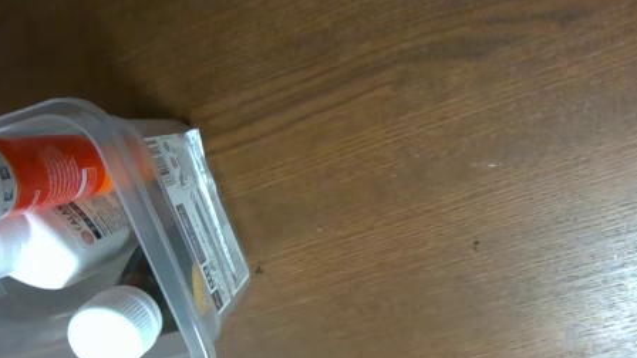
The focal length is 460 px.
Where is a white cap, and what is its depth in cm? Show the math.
Pixel: (115, 323)
Endpoints: (89, 301), (142, 355)
Span in pixels = sqrt((142 - 89)**2 + (355 - 301)**2) = 76 px
Real span ~ 2.9 cm
Depth = focal length * real span / span in pixels = 460 * 2.9 / 76 = 17.6 cm
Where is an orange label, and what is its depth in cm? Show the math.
Pixel: (56, 161)
Endpoints: (42, 137), (54, 204)
Span in pixels = sqrt((54 - 42)**2 + (204 - 137)**2) = 68 px
Real span ~ 2.4 cm
Depth = focal length * real span / span in pixels = 460 * 2.4 / 68 = 16.2 cm
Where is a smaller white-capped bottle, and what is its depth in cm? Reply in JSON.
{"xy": [50, 246], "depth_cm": 18.3}
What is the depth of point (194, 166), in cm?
24.8
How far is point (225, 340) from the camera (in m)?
0.307
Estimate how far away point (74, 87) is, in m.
0.266
